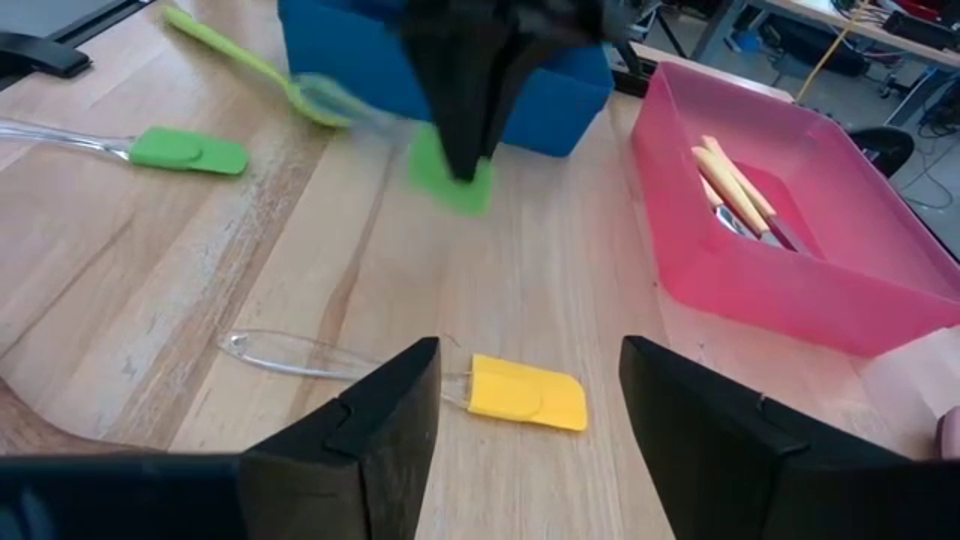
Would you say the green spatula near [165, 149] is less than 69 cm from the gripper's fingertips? yep
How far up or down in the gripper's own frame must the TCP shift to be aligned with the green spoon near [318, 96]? 0.053 m up
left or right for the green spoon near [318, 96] left
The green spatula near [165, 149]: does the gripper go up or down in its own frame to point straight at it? up
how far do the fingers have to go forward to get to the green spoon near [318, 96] ~0.276 m
